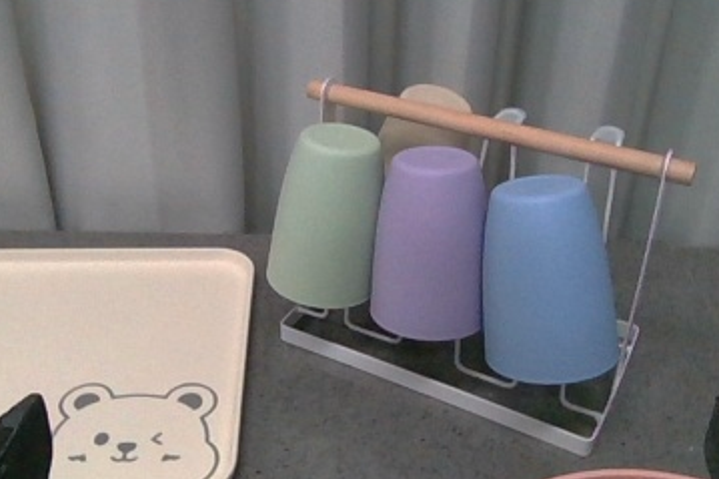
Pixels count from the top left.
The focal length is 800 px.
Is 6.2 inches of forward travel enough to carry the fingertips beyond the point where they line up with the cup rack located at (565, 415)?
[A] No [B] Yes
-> [A] No
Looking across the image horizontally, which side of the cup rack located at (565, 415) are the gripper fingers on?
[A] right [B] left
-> [B] left
